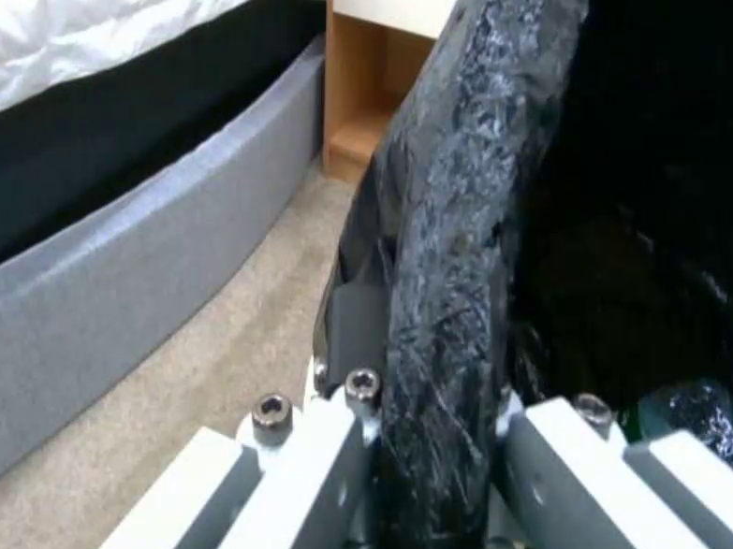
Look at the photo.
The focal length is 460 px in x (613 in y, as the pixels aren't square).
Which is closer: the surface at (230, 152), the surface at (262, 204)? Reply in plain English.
The surface at (230, 152) is closer.
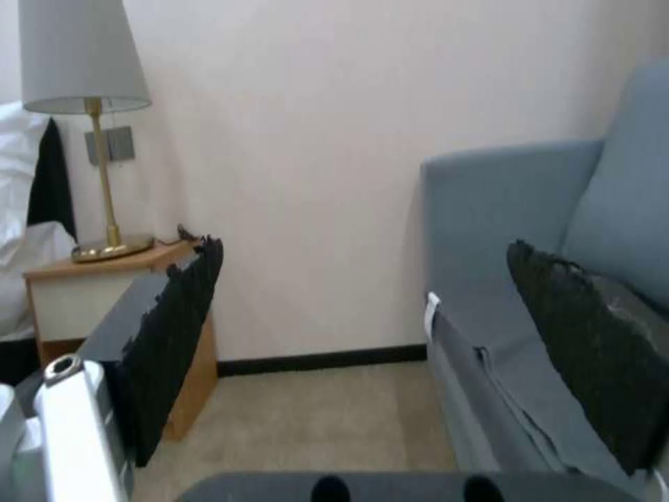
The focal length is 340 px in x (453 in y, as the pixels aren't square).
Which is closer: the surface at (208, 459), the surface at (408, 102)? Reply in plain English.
The surface at (208, 459) is closer.
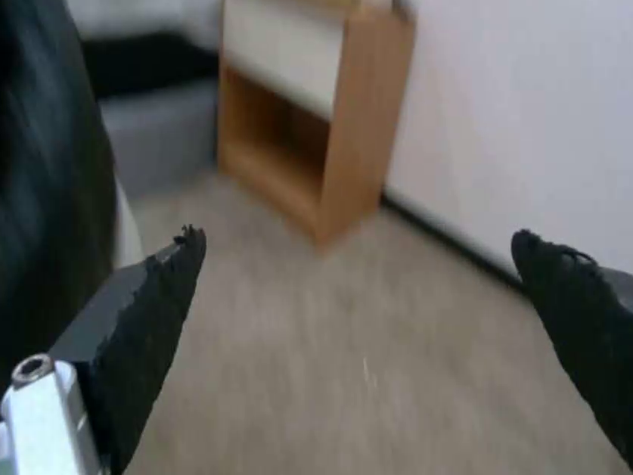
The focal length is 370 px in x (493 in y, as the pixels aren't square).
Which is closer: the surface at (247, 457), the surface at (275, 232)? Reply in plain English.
The surface at (247, 457) is closer.
